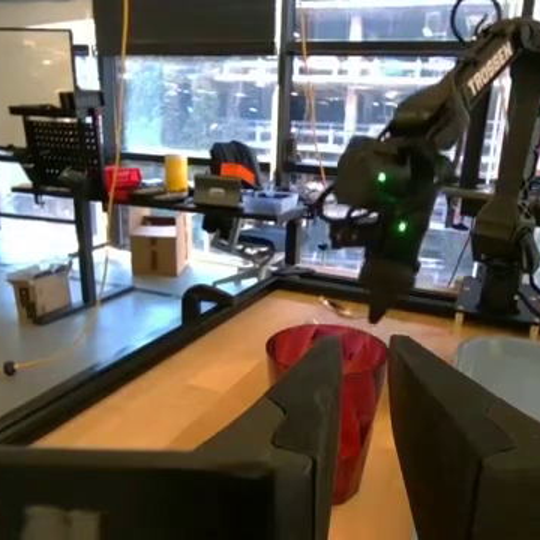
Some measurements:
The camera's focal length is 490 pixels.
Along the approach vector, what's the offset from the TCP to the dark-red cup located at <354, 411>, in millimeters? 189
